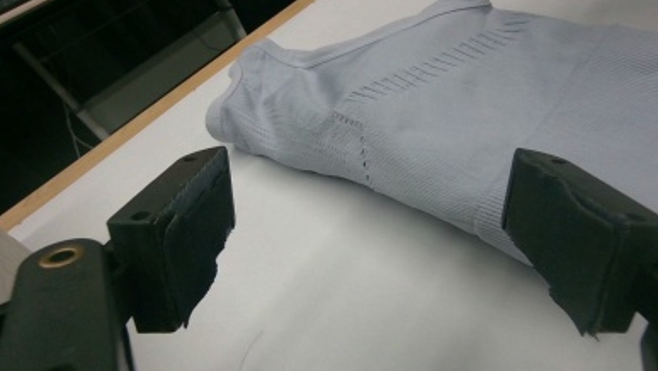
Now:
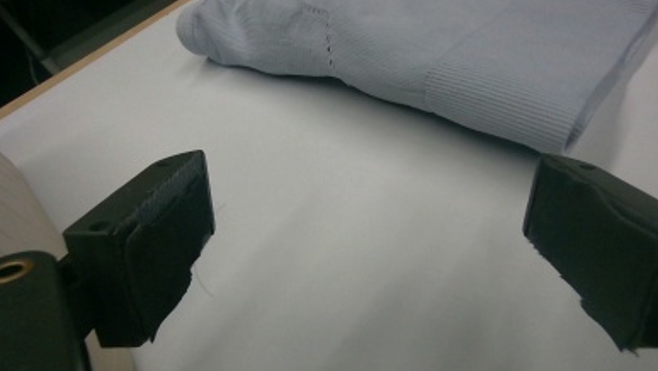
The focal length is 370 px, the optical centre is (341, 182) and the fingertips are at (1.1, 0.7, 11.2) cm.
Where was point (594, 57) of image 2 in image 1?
out of view
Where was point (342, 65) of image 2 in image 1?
[380, 183]
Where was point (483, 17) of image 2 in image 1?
[528, 125]
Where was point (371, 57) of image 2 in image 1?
[412, 180]
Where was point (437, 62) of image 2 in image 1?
[486, 194]
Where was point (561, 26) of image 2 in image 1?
[616, 133]
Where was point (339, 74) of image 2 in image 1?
[375, 187]
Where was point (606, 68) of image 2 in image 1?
out of view
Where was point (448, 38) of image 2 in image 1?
[494, 160]
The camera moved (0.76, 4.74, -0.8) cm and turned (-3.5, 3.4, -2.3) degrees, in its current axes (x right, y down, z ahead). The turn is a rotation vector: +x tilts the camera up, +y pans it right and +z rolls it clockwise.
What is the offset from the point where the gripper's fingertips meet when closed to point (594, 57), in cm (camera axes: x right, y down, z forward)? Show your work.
In image 1: out of view, so can't triangulate
Estimated depth ≈ 15.8 cm
Right of the camera ≈ 10.9 cm
Down from the camera ≈ -5.5 cm
Offset = (right, down, depth) − fingertips = (10.9, -5.5, 15.8) − (1.1, 0.7, 11.2) = (9.8, -6.2, 4.6) cm
If I closed now, would that point be between the fingertips? no
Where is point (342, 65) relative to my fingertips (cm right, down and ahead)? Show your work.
In image 1: (380, 183)
Lens distortion: small
Without the rotation = (380, 183) rotated by (3.5, -3.4, 2.3) degrees = (358, 162)
Parallax in y = 162 − 65 = 97 px
Pixels from centre = 162 − 182 = -20 px
Depth = (focal length × move down − pixels from centre × move ahead) / parallax = (370 × 4.74 − (-20) × (-0.8)) / 97 = (1753.8 − 16) / 97 = 1737.8 / 97 = 17.9 cm
Right of the camera = (x − centre x) × depth / focal length = (342 − 341) × 17.9 / 370 = 0.0 cm
Down from the camera = (y − centre y) × depth / focal length = (65 − 182) × 17.9 / 370 = -5.7 cm
Offset = (right, down, depth) − fingertips = (0.0, -5.7, 17.9) − (1.1, 0.7, 11.2) = (-1.1, -6.4, 6.7) cm
If I closed now, would that point be between the fingertips? no
